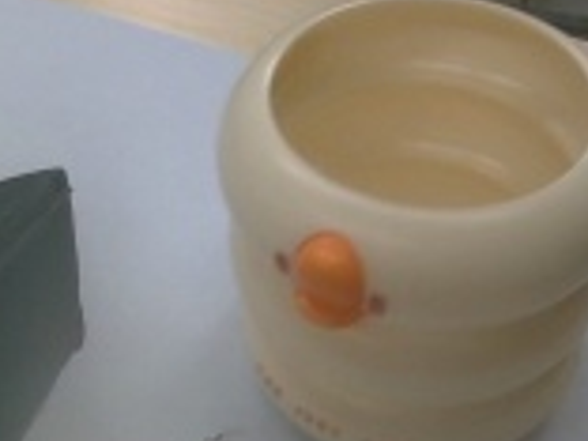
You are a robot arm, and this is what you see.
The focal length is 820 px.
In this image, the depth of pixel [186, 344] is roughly 26.3 cm.
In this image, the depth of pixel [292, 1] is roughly 42.8 cm.
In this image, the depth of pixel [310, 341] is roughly 19.5 cm.
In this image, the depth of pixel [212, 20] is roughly 41.9 cm.
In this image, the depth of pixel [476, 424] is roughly 21.0 cm.
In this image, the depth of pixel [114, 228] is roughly 29.7 cm.
